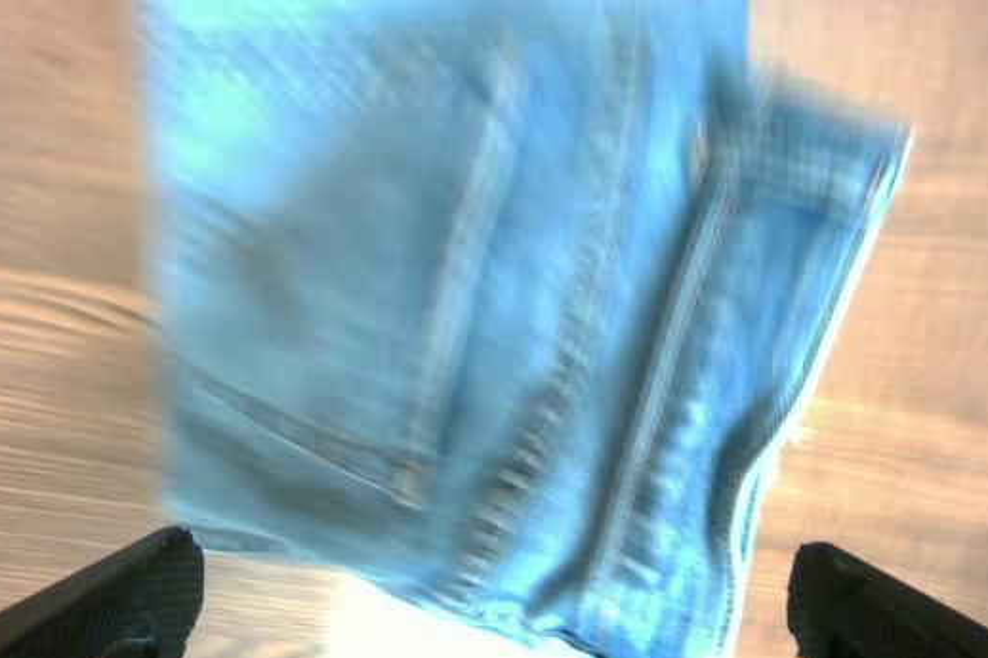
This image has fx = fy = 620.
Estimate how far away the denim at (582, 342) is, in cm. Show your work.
Real span: about 28.8 cm
Edges: (164, 342), (830, 342)
Span in pixels = 830 - 164 = 666 px
Distance = focal length * real span / span in pixels = 620 * 28.8 / 666 = 26.8 cm
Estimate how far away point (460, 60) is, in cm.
23.7
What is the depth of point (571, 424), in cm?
27.8
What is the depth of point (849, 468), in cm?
29.5
